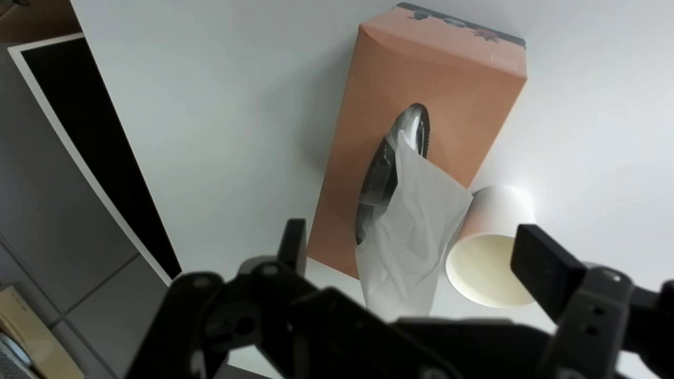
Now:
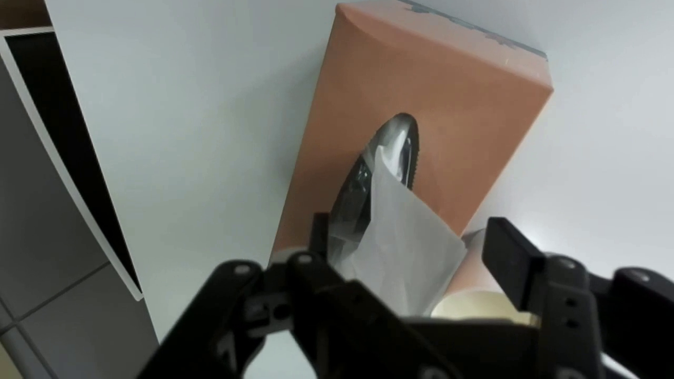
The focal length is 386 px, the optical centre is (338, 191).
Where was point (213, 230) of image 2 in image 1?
[247, 212]
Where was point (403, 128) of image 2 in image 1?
[416, 114]
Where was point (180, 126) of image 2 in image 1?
[212, 123]
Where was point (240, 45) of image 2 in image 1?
[264, 49]
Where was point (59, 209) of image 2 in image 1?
[88, 209]
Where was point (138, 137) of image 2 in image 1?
[174, 136]
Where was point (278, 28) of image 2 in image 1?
[296, 33]
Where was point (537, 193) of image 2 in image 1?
[526, 154]
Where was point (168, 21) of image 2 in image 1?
[197, 33]
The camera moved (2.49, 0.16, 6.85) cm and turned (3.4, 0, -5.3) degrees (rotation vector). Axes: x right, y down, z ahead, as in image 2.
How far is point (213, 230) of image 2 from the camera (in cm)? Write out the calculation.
Match in image 1: (247, 212)
Lens distortion: small
Without the rotation = (247, 212) rotated by (-3.4, 0, 5.3) degrees = (244, 226)
Disparity in x = 244 − 213 = 31 px
Pixels from centre = 244 − 338 = -94 px
Depth = (focal length × move right − pixels from centre × move ahead) / disparity = (386 × 2.49 − (-94) × 6.85) / 31 = (961.14 − (-643.9)) / 31 = 1605.04 / 31 = 51.8 cm
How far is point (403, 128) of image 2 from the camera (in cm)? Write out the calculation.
Match in image 1: (416, 114)
Lens distortion: small
Without the rotation = (416, 114) rotated by (-3.4, 0, 5.3) degrees = (421, 145)
Disparity in x = 421 − 403 = 18 px
Pixels from centre = 421 − 338 = 83 px
Depth = (focal length × move right − pixels from centre × move ahead) / disparity = (386 × 2.49 − 83 × 6.85) / 18 = (961.14 − 568.55) / 18 = 392.59 / 18 = 21.8 cm
